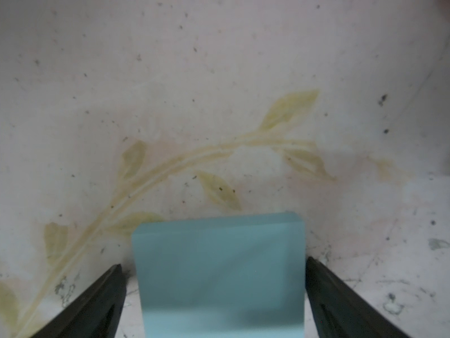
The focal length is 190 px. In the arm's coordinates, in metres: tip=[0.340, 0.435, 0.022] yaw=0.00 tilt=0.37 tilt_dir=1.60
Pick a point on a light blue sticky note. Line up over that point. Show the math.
Light blue sticky note: at (221, 270)
Going straight down, the gripper lands at: (215, 273)
Gap right in the picture ≈ 0.003 m
Gap up in the picture ≈ 0.007 m
Picture right, in the arm's axes = (cos(yaw), sin(yaw)) = (cos(0.00), sin(0.00)) = (1.000, 0.000)
Picture up, in the arm's axes = (-sin(yaw), cos(yaw)) = (0.000, 1.000)
Move = gap right × picture right + gap up × picture up = 0.003 × (1.000, 0.000) + 0.007 × (0.000, 1.000) = (0.003, 0.007) m
New position = tip + move = (0.340, 0.435) + (0.003, 0.007) = (0.343, 0.442) m
Distance to move = √(0.003² + 0.007²) = 0.008 m
Lined up before moving (within 0.02 m)? 0.008 < 0.02, so yes
